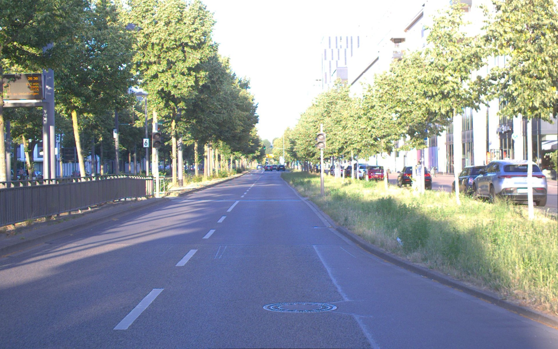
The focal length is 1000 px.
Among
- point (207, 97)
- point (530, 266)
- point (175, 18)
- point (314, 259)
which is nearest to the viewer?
point (530, 266)

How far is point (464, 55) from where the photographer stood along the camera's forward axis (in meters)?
30.9

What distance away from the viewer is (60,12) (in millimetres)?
20467

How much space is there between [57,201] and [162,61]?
94.3 ft

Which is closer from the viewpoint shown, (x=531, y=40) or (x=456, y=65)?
(x=531, y=40)

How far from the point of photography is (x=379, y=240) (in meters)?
18.6

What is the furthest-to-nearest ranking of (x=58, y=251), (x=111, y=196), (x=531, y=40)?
(x=111, y=196) → (x=531, y=40) → (x=58, y=251)

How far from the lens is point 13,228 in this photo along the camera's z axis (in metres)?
18.9

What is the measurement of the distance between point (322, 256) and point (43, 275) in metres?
5.28

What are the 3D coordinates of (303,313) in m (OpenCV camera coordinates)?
(0.27, 1.45, 10.22)

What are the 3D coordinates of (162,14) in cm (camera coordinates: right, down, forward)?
(-565, -765, 4925)

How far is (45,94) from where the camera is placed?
23766 millimetres

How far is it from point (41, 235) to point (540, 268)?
1037 centimetres

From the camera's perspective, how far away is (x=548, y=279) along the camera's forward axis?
455 inches

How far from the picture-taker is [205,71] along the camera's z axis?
50.0 meters

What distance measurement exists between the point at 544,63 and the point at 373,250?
22.5 feet

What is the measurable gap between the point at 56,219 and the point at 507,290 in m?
13.9

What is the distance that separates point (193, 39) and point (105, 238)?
2876cm

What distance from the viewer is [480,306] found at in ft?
35.6

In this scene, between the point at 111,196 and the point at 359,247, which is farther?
the point at 111,196

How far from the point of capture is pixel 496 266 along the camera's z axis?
41.0ft

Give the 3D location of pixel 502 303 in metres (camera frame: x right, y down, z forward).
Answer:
(2.44, 1.43, 10.80)

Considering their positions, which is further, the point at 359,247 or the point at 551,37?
the point at 551,37
